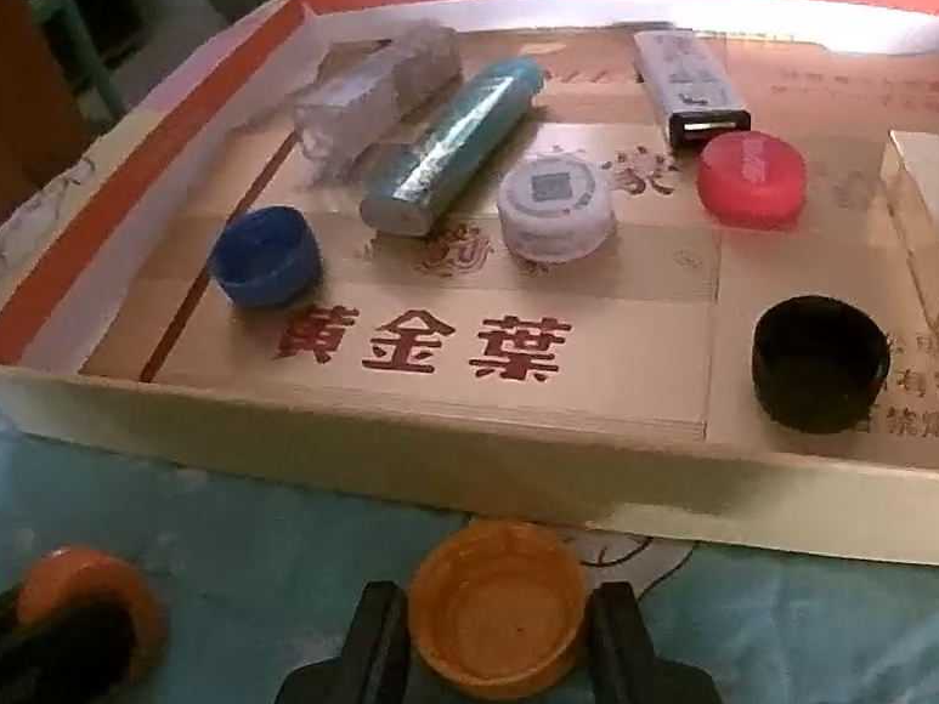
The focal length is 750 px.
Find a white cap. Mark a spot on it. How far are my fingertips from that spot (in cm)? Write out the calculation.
Where the fingertips would meet: at (510, 616), depth ≈ 12.9 cm
White cap: at (558, 209), depth ≈ 18.2 cm
Ahead = object depth - fingertip depth = 18.2 - 12.9 = 5.3 cm
Right of the fingertips ≈ 1.2 cm
Down from the fingertips ≈ -8.6 cm
Total distance = √(ahead² + right² + down²) = √(5.3² + 1.2² + (-8.6)²) = 10.2 cm
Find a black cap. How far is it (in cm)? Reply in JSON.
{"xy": [819, 361], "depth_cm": 14.8}
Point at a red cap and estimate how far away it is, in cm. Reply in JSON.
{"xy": [752, 175], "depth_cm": 18.0}
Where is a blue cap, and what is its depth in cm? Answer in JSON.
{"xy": [266, 255], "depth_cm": 19.2}
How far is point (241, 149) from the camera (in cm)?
25.3
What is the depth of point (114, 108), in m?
1.432
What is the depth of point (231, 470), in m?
0.163
